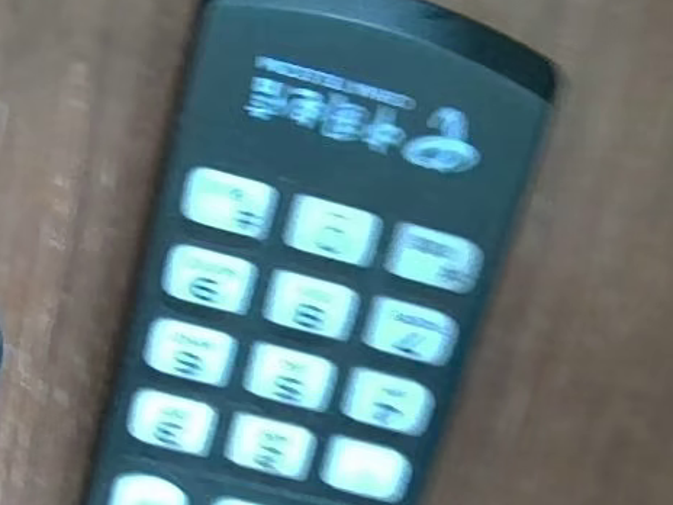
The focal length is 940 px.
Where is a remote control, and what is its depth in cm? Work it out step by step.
Pixel: (363, 111)
Endpoints: (112, 403), (425, 479)
Size in the image = sqrt((425 - 112)^2 + (479 - 403)^2) = 322 px
Real size: about 4.6 cm
Depth = focal length * real size / size in the image = 940 * 4.6 / 322 = 13.4 cm
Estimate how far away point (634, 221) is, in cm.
15.2
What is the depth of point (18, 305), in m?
0.150
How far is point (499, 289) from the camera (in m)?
0.153
